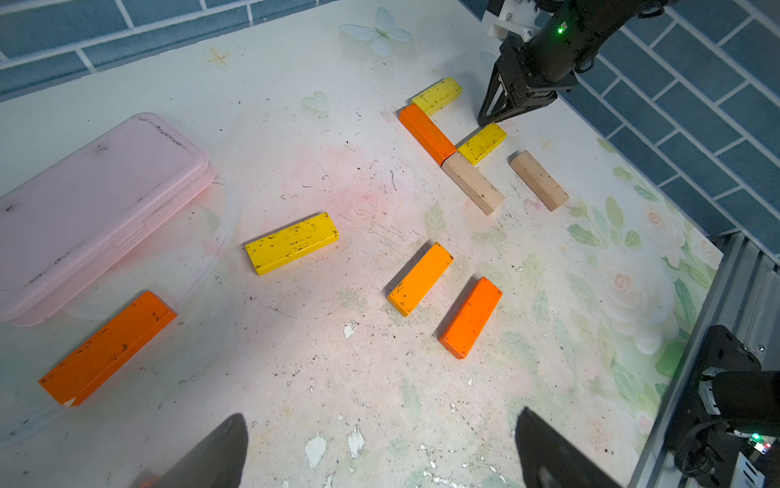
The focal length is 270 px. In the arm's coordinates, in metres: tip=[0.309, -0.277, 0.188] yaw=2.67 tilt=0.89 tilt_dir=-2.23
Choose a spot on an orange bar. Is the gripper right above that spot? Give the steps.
Orange bar: at (412, 117)
Where the gripper would land: (339, 395)
Offset right in the picture: about 0.075 m
Offset up in the picture: about 0.313 m
Picture right, in the arm's axes = (cos(yaw), sin(yaw)) = (cos(2.67), sin(2.67)) = (-0.891, 0.454)
Picture up, in the arm's axes = (-sin(yaw), cos(yaw)) = (-0.454, -0.891)
Move = offset right * picture right + offset up * picture up = 0.075 * (-0.891, 0.454) + 0.313 * (-0.454, -0.891) = (-0.209, -0.245) m
Goal = tip + move = (0.309, -0.277) + (-0.209, -0.245) = (0.100, -0.522) m
Distance to move = sqrt((-0.209)^2 + (-0.245)^2) = 0.322 m
Lined up (within 0.02 m)? 0.322 >= 0.02, so no
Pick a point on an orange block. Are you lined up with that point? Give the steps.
Orange block: at (90, 364)
Where the gripper would land: (339, 395)
Offset right in the picture: about -0.196 m
Offset up in the picture: about 0.021 m
Picture right, in the arm's axes = (cos(yaw), sin(yaw)) = (cos(2.67), sin(2.67)) = (-0.891, 0.454)
Picture up, in the arm's axes = (-sin(yaw), cos(yaw)) = (-0.454, -0.891)
Move = offset right * picture right + offset up * picture up = -0.196 * (-0.891, 0.454) + 0.021 * (-0.454, -0.891) = (0.165, -0.108) m
Goal = tip + move = (0.309, -0.277) + (0.165, -0.108) = (0.474, -0.385) m
Distance to move = sqrt(0.165^2 + (-0.108)^2) = 0.197 m
Lined up (within 0.02 m)? 0.197 >= 0.02, so no
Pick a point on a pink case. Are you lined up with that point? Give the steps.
Pink case: at (87, 209)
Where the gripper would land: (339, 395)
Offset right in the picture: about -0.225 m
Offset up in the picture: about 0.138 m
Picture right, in the arm's axes = (cos(yaw), sin(yaw)) = (cos(2.67), sin(2.67)) = (-0.891, 0.454)
Picture up, in the arm's axes = (-sin(yaw), cos(yaw)) = (-0.454, -0.891)
Move = offset right * picture right + offset up * picture up = -0.225 * (-0.891, 0.454) + 0.138 * (-0.454, -0.891) = (0.138, -0.225) m
Goal = tip + move = (0.309, -0.277) + (0.138, -0.225) = (0.447, -0.502) m
Distance to move = sqrt(0.138^2 + (-0.225)^2) = 0.264 m
Lined up (within 0.02 m)? 0.264 >= 0.02, so no
